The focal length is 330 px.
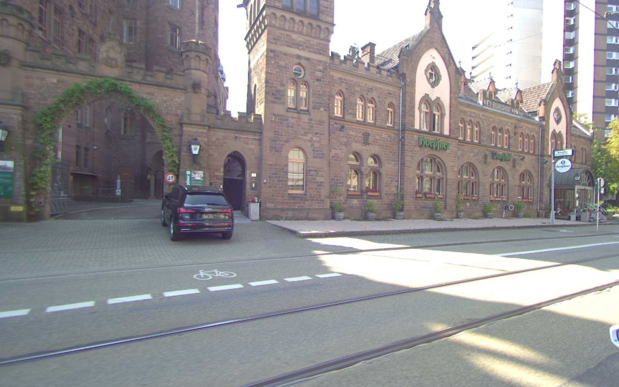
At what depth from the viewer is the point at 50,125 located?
40.6ft

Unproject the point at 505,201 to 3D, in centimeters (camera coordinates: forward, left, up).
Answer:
(2651, -1587, -62)

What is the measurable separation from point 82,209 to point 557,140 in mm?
37630

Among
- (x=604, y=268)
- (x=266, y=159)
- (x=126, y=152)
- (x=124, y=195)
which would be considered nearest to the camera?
(x=604, y=268)

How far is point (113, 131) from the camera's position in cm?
2730

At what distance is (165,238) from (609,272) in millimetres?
11258

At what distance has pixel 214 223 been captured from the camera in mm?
9847

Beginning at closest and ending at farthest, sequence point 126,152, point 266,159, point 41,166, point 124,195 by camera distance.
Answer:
point 41,166
point 266,159
point 124,195
point 126,152

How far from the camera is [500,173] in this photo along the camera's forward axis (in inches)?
1050

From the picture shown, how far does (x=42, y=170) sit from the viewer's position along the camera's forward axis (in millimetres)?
12232

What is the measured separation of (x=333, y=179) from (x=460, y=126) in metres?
12.0

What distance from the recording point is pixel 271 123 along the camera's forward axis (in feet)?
51.5

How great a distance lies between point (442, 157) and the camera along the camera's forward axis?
21.7m

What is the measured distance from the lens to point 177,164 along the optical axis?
14233mm

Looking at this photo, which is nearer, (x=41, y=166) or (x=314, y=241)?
(x=314, y=241)

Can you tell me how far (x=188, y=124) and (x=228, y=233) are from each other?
6.19 m

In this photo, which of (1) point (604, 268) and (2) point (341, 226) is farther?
(2) point (341, 226)

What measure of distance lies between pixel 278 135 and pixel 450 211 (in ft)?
43.4

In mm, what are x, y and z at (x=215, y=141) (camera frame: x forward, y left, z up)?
(14927, 4297, 2291)

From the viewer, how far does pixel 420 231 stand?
1479 centimetres

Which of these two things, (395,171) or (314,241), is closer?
(314,241)

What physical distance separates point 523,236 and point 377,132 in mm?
8991

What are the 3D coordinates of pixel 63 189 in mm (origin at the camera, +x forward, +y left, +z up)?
(14514, 10934, 172)
